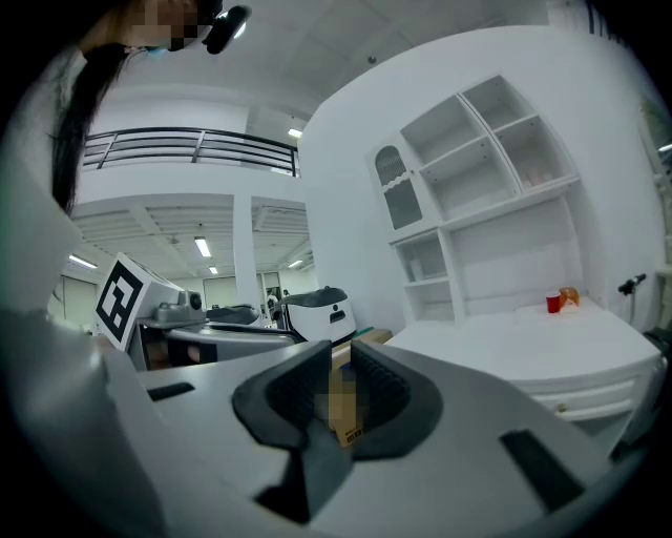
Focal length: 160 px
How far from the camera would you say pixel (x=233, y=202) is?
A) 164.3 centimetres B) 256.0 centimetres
A
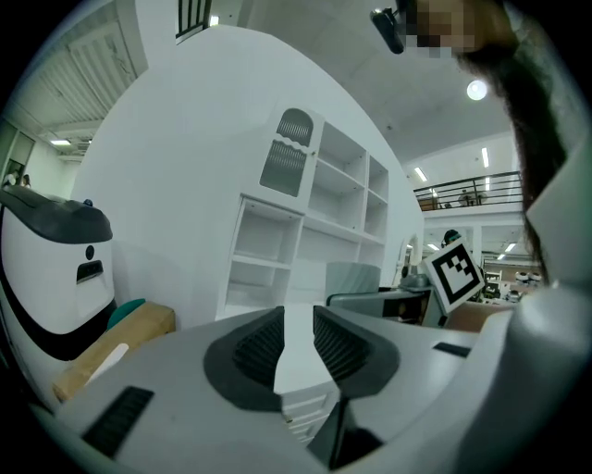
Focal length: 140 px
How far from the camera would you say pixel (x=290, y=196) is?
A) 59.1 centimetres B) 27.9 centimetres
A
